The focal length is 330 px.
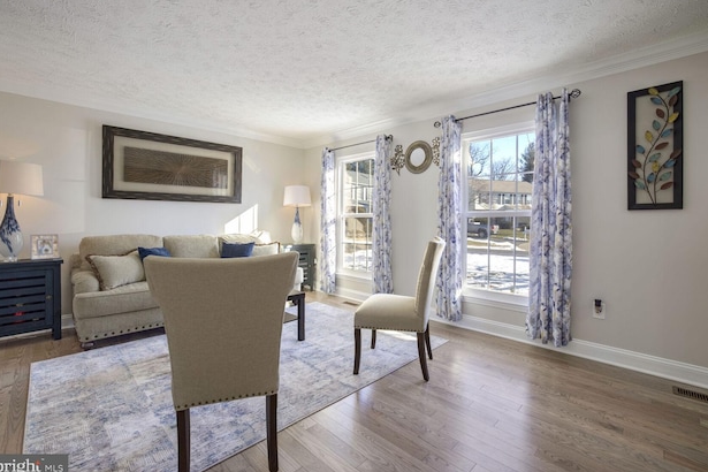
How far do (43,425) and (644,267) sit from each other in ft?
13.6

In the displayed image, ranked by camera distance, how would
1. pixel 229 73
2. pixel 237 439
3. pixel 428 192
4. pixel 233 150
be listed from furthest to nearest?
pixel 233 150 → pixel 428 192 → pixel 229 73 → pixel 237 439

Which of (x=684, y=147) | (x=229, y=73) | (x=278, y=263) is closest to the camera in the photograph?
(x=278, y=263)

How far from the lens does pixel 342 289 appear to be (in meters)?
5.05

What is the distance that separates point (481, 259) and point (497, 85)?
1.78 meters

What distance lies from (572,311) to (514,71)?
221 centimetres

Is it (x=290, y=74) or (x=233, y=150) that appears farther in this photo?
(x=233, y=150)

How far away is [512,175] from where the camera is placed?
11.0 feet

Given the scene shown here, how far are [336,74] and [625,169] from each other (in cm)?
257

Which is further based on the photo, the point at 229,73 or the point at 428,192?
the point at 428,192

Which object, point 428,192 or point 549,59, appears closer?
point 549,59

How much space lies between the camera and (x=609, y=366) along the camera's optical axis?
2660 mm

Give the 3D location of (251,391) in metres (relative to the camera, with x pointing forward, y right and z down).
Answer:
(1.53, -0.48, 0.72)

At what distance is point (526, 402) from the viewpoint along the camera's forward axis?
2118 mm

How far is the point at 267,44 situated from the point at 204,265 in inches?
77.5

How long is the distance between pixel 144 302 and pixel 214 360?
7.18 feet

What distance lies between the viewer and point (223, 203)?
15.6ft

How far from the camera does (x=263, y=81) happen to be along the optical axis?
125 inches

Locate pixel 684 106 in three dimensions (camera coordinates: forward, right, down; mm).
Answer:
(2385, 2425, -951)

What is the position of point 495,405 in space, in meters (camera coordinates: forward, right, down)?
(2.08, 0.90, 1.08)

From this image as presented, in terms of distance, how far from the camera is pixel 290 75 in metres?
3.06

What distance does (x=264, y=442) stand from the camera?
5.67 feet

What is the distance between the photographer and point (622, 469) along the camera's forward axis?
5.06ft
